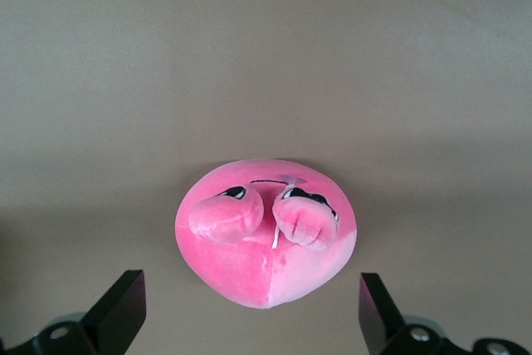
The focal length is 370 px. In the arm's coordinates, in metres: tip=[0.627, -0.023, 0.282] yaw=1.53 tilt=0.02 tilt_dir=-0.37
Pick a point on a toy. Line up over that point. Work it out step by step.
Toy: pixel (266, 230)
Spot straight below the gripper: (266, 198)
Gap right in the picture ≈ 0.000 m
Gap up in the picture ≈ -0.025 m
Picture right, in the arm's axes = (cos(yaw), sin(yaw)) = (cos(1.53), sin(1.53)) = (0.041, 0.999)
Picture up, in the arm's axes = (-sin(yaw), cos(yaw)) = (-0.999, 0.041)
Move = gap right × picture right + gap up × picture up = 0.000 × (0.041, 0.999) + (-0.025) × (-0.999, 0.041) = (0.025, -0.001) m
Goal = tip + move = (0.627, -0.023) + (0.025, -0.001) = (0.652, -0.024) m
Length of the move = √(0.025² + (-0.001)²) = 0.025 m
Already lined up (within 0.02 m)? 0.025 ≥ 0.02, so no
